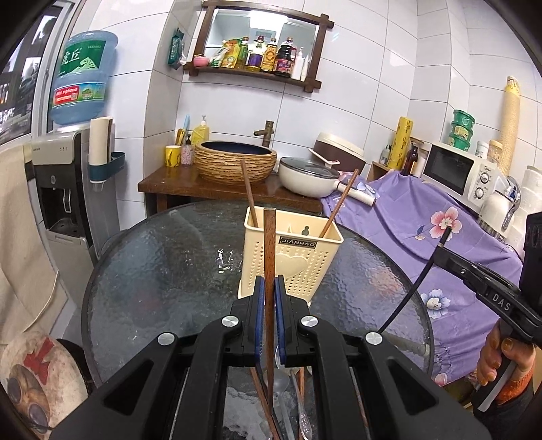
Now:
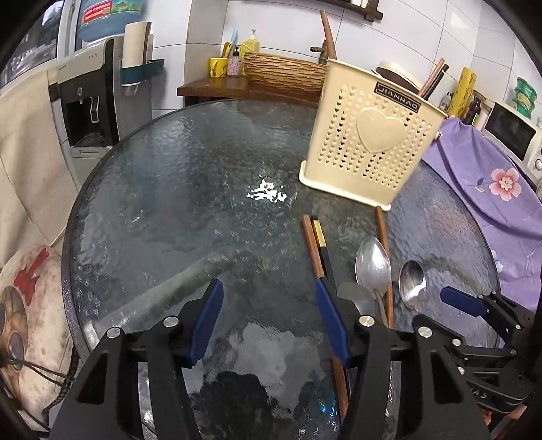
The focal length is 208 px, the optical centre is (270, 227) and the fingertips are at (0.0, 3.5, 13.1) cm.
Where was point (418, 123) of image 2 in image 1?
[317, 254]
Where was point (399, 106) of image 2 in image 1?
[299, 247]
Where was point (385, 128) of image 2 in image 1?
[291, 263]
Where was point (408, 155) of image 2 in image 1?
[313, 274]
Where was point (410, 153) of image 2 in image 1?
[314, 273]
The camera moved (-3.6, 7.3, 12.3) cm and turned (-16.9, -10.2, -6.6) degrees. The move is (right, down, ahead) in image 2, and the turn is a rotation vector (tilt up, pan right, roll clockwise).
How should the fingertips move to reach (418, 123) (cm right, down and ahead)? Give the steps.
In image 1: (317, 254)
Lens distortion: too large to triangulate
Depth by eye ≈ 15.7 cm
Right of the camera ≈ 15.6 cm
Down from the camera ≈ -11.0 cm
From the fingertips = (right, down, depth) − fingertips = (15.6, -11.0, 15.7) − (0.0, 3.5, 13.1) = (15.6, -14.5, 2.6) cm
Between the fingers? no
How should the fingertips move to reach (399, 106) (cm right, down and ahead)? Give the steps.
In image 1: (299, 247)
Lens distortion: too large to triangulate
Depth by eye ≈ 15.2 cm
Right of the camera ≈ 12.9 cm
Down from the camera ≈ -12.1 cm
From the fingertips = (right, down, depth) − fingertips = (12.9, -12.1, 15.2) − (0.0, 3.5, 13.1) = (12.9, -15.6, 2.1) cm
Between the fingers? no
